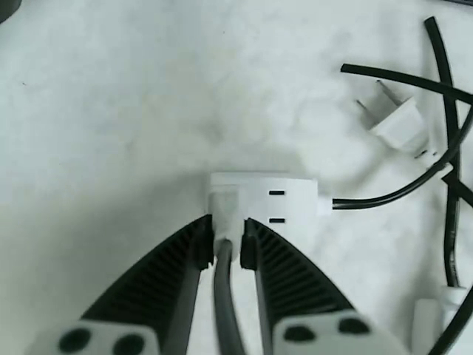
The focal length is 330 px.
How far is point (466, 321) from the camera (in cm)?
13.7
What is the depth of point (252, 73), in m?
0.166
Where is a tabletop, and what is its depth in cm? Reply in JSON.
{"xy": [97, 111], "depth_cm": 16.2}
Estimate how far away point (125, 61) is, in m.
0.164
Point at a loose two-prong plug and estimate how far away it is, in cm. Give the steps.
Location: (395, 122)
Opposite edges: (386, 144), (416, 104)
Span in the image = √((416 − 386)² + (144 − 104)²) = 50 px
Physical span ≈ 2.3 cm
Depth = focal length × physical span ÷ span in the image = 330 × 2.3 ÷ 50 = 15.2 cm
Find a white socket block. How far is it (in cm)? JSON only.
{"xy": [281, 188], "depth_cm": 15.4}
